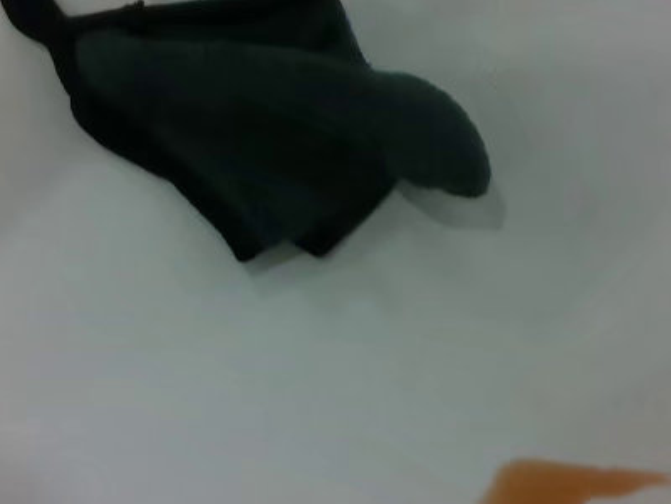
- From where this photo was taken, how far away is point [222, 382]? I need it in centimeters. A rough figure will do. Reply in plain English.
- It's about 28 cm away.
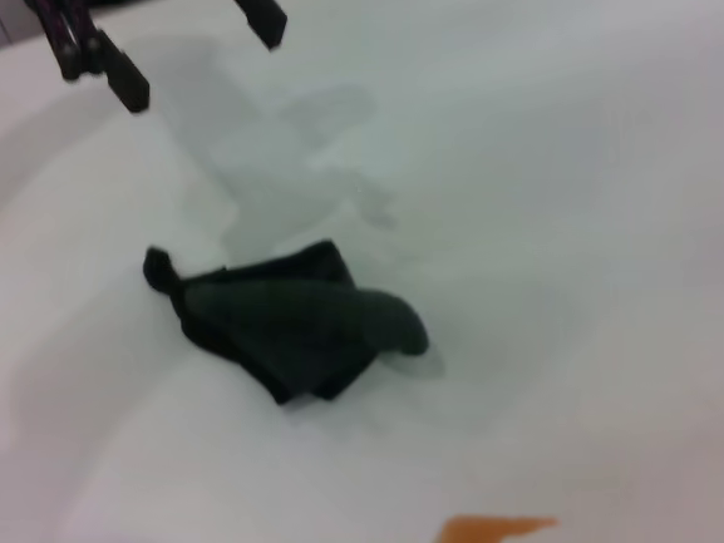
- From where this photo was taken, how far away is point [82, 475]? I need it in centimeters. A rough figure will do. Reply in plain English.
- It's about 34 cm away.
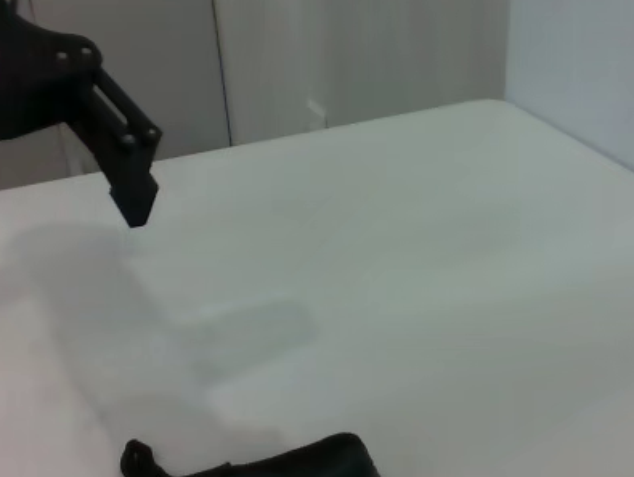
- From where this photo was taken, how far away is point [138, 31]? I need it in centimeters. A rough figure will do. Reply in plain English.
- It's about 197 cm away.
